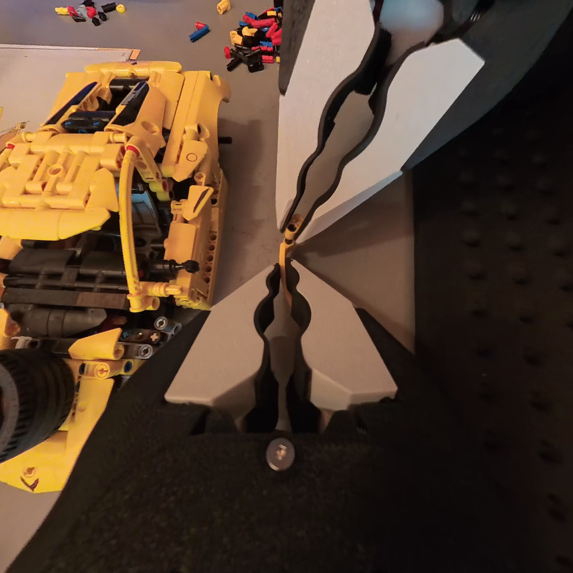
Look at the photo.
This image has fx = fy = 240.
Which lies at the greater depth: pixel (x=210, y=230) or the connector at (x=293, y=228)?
Pixel (x=210, y=230).

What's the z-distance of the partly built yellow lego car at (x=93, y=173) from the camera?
11.5 cm.

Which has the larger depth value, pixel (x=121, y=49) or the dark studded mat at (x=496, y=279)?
Pixel (x=121, y=49).

